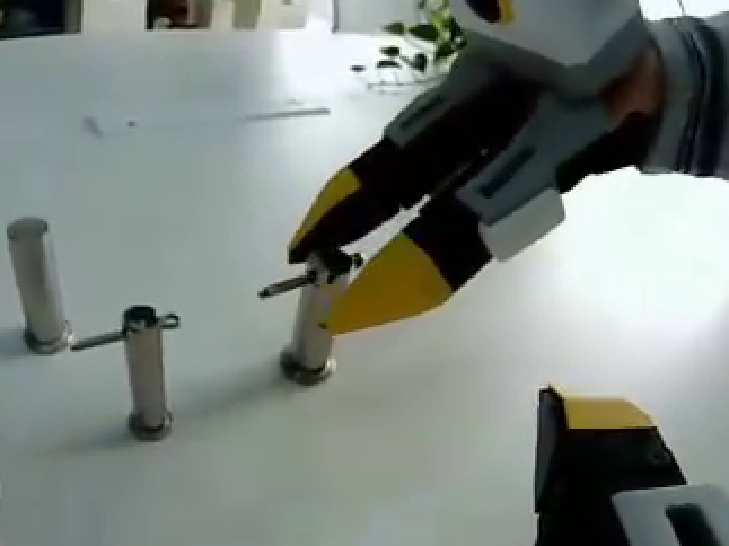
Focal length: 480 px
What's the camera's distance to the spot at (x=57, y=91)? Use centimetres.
46.8 centimetres.
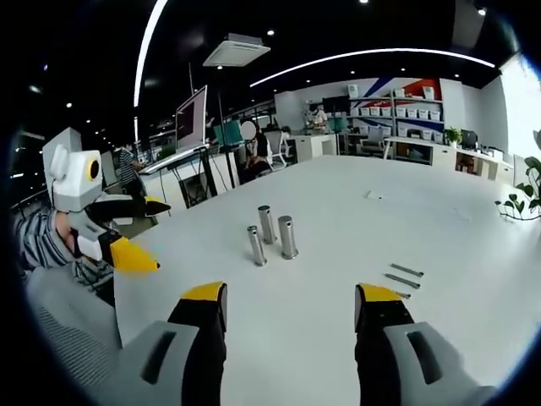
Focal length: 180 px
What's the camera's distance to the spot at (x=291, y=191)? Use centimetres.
53.3 centimetres.
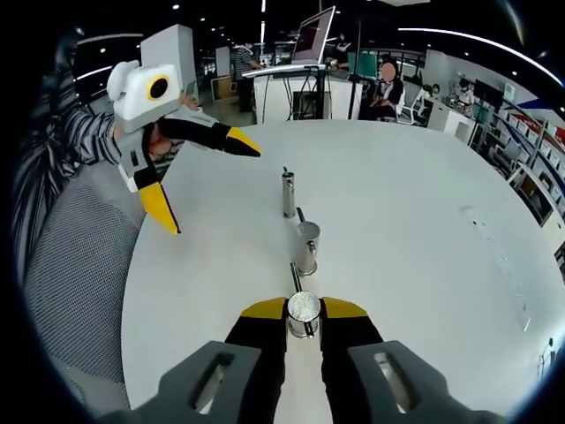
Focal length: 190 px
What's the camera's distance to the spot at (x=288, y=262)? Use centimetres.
20.0 centimetres.
